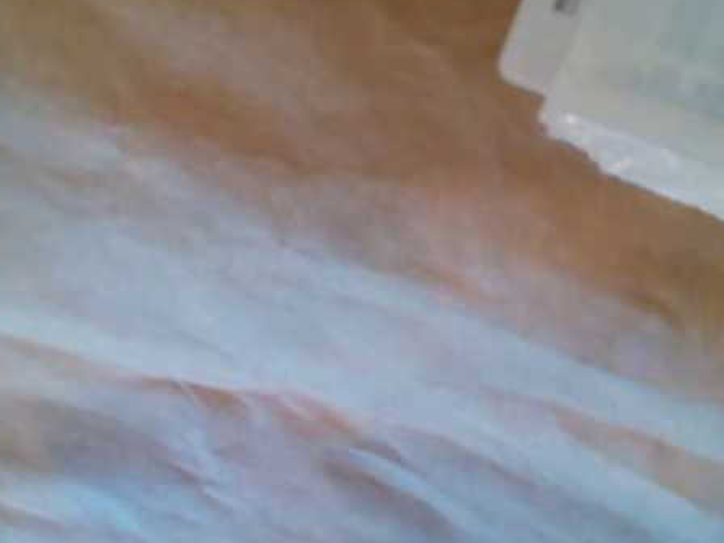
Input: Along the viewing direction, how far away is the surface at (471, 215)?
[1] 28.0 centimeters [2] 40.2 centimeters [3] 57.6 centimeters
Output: 1
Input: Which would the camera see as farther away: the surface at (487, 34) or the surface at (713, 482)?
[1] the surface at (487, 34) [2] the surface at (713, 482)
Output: 2
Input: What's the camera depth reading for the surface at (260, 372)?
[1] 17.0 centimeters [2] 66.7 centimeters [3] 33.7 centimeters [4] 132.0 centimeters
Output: 3
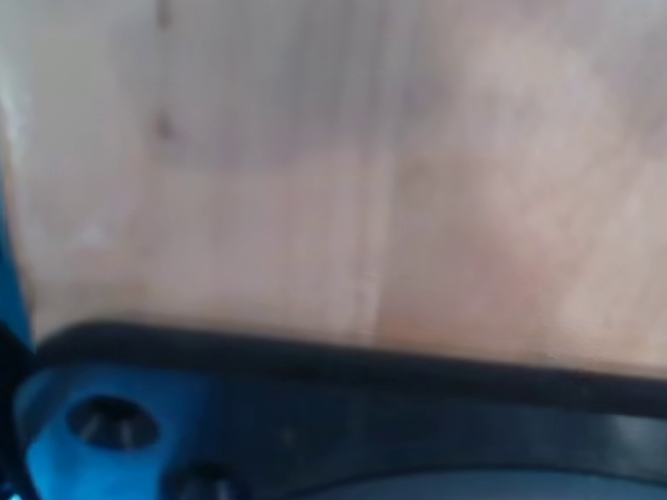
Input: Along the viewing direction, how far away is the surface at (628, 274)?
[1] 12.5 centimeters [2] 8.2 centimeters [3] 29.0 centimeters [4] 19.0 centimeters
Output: 1
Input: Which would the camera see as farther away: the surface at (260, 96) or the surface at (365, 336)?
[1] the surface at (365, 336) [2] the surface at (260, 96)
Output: 1
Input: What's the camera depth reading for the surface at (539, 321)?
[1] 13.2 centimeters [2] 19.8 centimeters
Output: 1
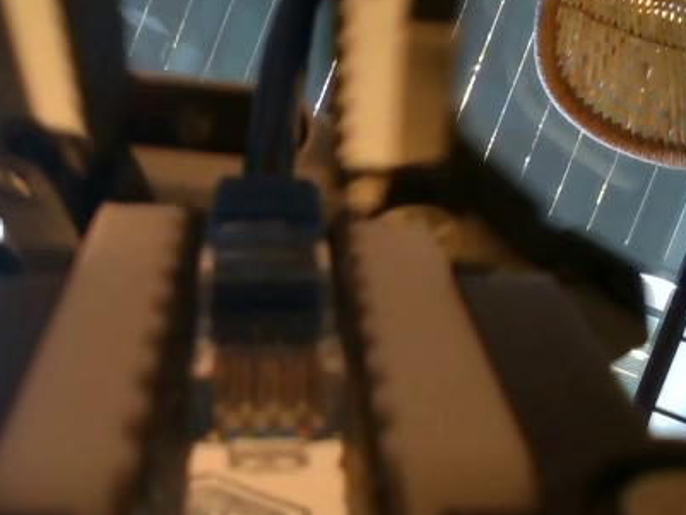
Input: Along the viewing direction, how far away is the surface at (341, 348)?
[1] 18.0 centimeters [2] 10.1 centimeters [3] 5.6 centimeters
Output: 2
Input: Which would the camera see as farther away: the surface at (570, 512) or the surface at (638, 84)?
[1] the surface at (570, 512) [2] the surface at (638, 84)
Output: 2
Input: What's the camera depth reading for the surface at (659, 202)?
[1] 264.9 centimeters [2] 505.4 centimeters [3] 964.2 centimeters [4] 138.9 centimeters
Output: 1
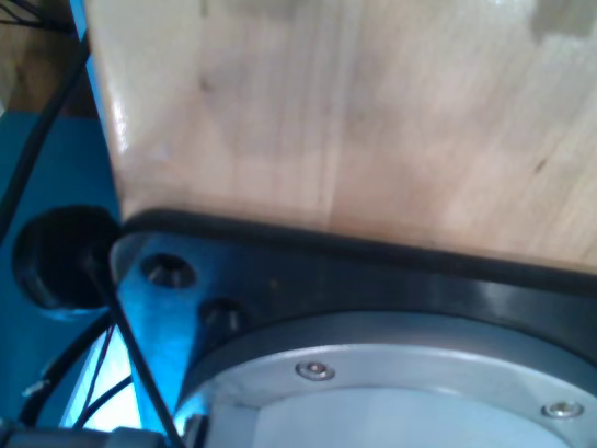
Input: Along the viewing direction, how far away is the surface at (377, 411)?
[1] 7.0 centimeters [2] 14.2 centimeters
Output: 2
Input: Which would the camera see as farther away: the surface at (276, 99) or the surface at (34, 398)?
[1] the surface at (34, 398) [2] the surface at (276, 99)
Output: 1
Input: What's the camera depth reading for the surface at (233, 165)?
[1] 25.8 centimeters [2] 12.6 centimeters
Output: 2
